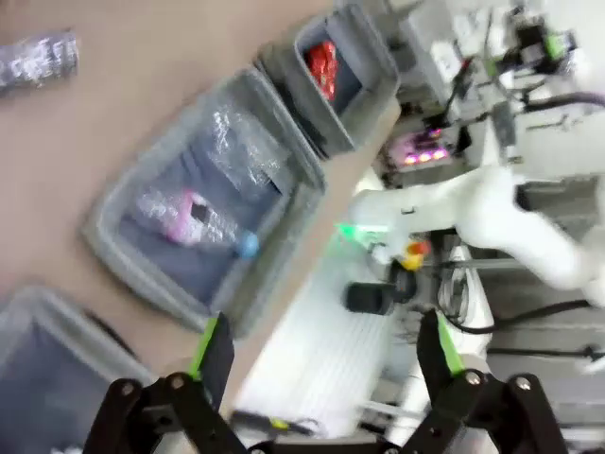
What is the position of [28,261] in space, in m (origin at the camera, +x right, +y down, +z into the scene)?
(-0.294, 0.031, 0.278)

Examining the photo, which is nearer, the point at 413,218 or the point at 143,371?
the point at 143,371

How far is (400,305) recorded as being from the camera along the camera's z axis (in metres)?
1.031

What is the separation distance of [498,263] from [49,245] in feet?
3.644

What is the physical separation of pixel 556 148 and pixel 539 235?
326.7 cm

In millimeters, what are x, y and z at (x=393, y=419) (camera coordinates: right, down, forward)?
(237, 507, 815)

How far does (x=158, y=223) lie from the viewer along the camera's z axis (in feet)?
1.221

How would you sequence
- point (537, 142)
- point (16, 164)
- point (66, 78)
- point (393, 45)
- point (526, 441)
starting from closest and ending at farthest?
1. point (526, 441)
2. point (16, 164)
3. point (66, 78)
4. point (393, 45)
5. point (537, 142)

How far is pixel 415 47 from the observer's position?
1.475 m

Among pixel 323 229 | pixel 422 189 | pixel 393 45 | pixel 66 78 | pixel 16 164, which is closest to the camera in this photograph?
pixel 16 164

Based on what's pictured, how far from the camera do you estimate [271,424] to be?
61.8 centimetres

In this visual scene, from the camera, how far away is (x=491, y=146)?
1.969 meters

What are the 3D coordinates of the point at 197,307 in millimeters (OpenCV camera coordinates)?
(-136, 94, 406)

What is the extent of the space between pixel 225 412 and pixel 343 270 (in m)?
0.499

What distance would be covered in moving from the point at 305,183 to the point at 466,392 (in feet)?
1.501

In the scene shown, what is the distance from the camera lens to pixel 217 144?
16.79 inches

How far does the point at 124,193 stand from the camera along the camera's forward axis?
0.345 meters

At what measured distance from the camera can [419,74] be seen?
1.611m

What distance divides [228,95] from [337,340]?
2.036 feet

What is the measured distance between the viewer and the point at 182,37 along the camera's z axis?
1.357 feet

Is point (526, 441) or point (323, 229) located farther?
point (323, 229)

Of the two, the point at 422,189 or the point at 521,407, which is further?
the point at 422,189

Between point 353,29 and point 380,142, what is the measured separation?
0.873ft
